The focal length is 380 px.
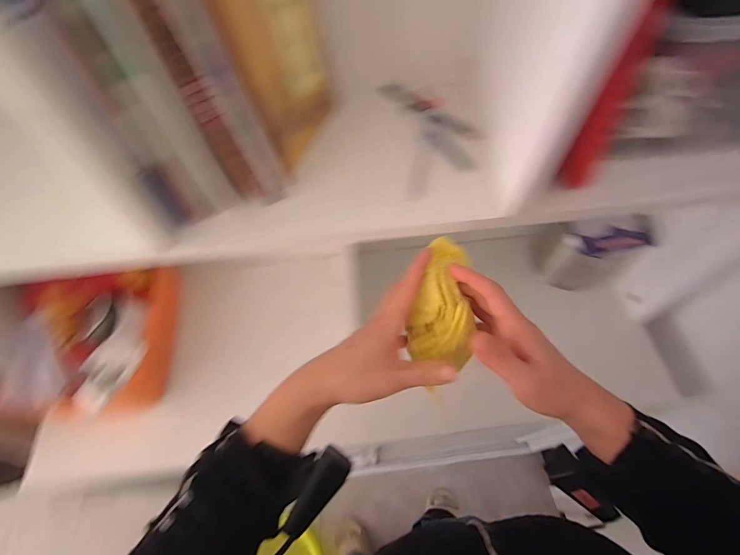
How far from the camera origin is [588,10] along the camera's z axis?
9.32 inches

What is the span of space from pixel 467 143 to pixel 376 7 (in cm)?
18.2

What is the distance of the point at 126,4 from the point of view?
23.5 centimetres

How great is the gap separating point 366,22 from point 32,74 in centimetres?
33.5

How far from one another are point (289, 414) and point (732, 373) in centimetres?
72.8

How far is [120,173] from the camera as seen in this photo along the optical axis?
0.306m

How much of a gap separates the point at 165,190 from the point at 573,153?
1.286 ft

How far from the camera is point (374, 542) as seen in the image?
1187 mm

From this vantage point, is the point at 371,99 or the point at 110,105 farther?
the point at 371,99

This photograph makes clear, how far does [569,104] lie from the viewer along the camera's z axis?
0.931 feet

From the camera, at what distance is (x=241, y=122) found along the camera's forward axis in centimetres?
32.7

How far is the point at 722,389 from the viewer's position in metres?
0.634

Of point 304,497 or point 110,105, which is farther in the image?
point 304,497

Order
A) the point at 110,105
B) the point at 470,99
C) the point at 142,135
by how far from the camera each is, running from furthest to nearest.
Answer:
the point at 470,99, the point at 142,135, the point at 110,105

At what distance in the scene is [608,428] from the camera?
292mm

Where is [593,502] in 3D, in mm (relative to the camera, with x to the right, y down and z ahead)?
(194, 195, 330)

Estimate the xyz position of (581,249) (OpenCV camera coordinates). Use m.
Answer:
(0.368, -0.048, 0.661)

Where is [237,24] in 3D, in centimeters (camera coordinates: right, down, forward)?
(-10.4, -19.8, 29.8)

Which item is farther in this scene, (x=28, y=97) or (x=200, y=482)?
(x=200, y=482)

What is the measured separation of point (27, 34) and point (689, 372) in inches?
37.08

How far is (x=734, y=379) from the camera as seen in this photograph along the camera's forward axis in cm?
61.7

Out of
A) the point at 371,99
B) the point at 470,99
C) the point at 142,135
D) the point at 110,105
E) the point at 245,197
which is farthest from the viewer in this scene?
the point at 371,99

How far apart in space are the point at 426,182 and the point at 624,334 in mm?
566
